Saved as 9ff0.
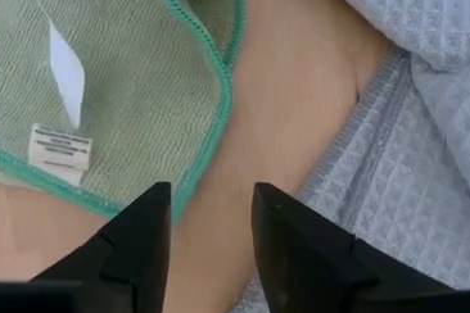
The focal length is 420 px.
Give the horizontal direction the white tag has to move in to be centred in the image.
right
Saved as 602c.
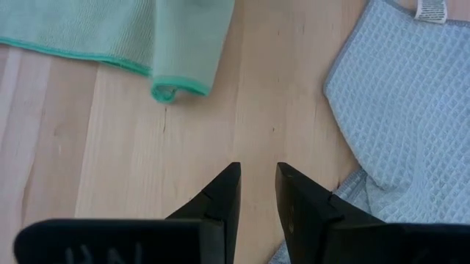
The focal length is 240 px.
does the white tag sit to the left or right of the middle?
right
